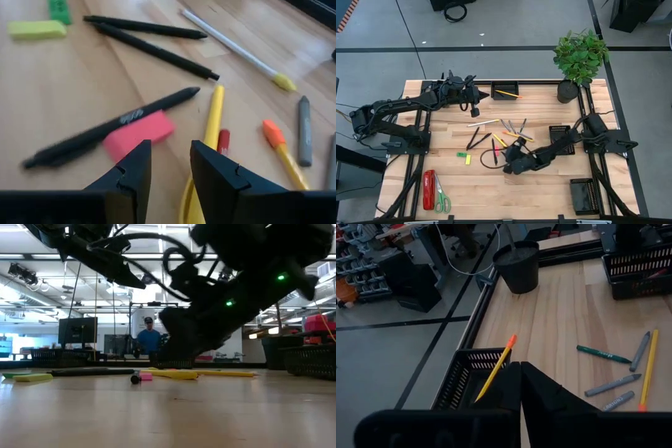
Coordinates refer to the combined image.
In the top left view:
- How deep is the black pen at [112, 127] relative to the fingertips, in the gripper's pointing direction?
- 31 millimeters.
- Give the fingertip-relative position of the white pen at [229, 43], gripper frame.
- Right: 81 millimeters, up: 50 millimeters and forward: 163 millimeters.
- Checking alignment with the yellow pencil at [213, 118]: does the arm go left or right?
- Right.
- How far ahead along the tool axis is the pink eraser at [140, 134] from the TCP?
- 31 millimeters.
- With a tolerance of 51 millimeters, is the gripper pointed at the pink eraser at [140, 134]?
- Yep.
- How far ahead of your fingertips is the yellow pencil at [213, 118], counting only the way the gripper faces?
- 55 millimeters.
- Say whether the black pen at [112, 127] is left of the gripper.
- Yep.
